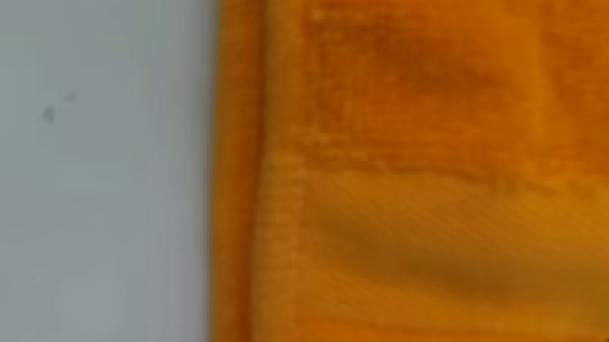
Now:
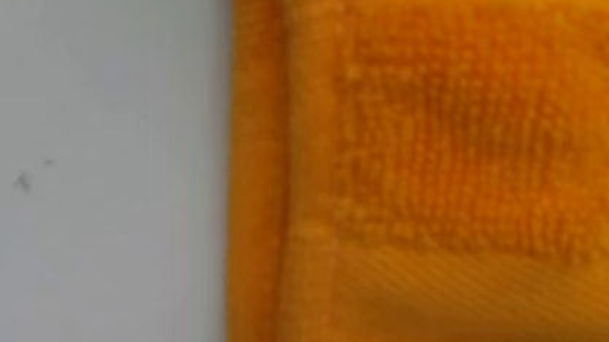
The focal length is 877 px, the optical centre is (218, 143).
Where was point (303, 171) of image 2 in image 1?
[277, 104]
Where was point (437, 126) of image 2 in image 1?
[385, 63]
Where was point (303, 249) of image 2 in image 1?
[276, 176]
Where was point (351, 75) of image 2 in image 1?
[316, 18]
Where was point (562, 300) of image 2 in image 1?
[489, 223]
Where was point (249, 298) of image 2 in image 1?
[229, 228]
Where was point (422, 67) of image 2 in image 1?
[373, 11]
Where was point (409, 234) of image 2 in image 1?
[364, 158]
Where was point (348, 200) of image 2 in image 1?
[314, 128]
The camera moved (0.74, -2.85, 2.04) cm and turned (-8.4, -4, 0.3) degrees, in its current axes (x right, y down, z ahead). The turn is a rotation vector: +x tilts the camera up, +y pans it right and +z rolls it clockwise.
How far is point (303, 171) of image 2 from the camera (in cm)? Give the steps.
Match in image 1: (277, 104)
Lens distortion: small
Without the rotation = (277, 104) rotated by (8.4, 4, -0.3) degrees = (340, -28)
Shift in y = -28 − 171 = -199 px
Pixels from centre = -28 − 143 = -171 px
Depth = (focal length × move down − pixels from centre × move ahead) ÷ shift = (877 × (-2.85) − (-171) × 2.04) ÷ (-199) = (-2499.45 − (-348.84)) ÷ (-199) = -2150.61 ÷ (-199) = 10.8 cm
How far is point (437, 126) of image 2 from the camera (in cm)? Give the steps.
Match in image 1: (385, 63)
Lens distortion: small
Without the rotation = (385, 63) rotated by (8.4, 4, -0.3) degrees = (454, -73)
Shift in y = -73 − 126 = -199 px
Pixels from centre = -73 − 143 = -216 px
Depth = (focal length × move down − pixels from centre × move ahead) ÷ shift = (877 × (-2.85) − (-216) × 2.04) ÷ (-199) = (-2499.45 − (-440.64)) ÷ (-199) = -2058.81 ÷ (-199) = 10.3 cm
